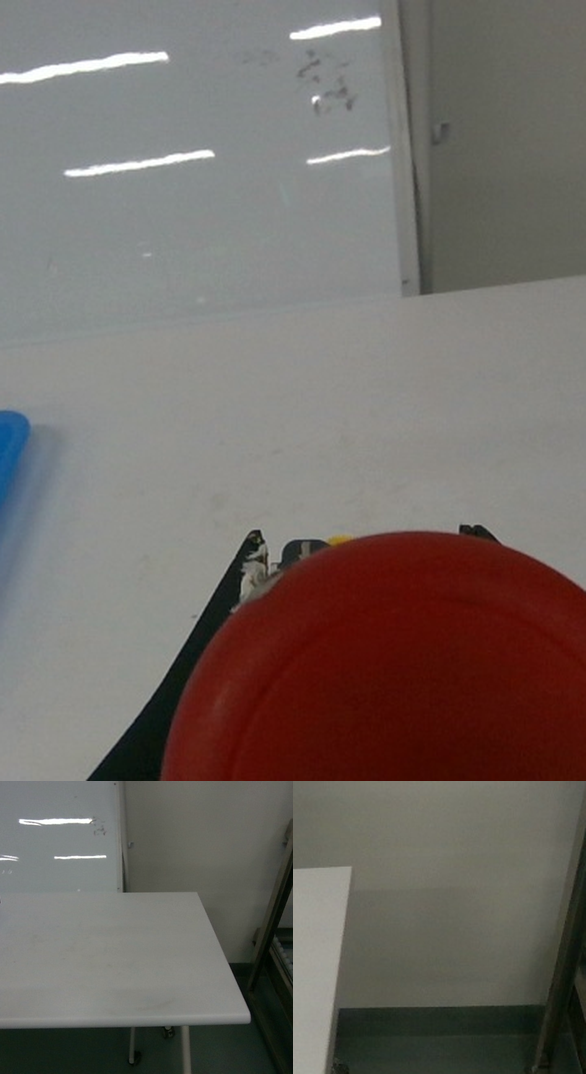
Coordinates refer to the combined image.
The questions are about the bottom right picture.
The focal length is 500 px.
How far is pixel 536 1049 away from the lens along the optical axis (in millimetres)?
1192

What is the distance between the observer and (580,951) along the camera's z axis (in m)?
1.02

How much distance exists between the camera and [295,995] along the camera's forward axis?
0.48m

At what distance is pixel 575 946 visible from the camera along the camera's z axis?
1.00 metres

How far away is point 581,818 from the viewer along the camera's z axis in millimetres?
885

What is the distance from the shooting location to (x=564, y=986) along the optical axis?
1.06 meters

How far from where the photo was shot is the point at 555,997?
1.08 meters

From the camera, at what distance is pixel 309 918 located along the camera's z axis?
59.0cm
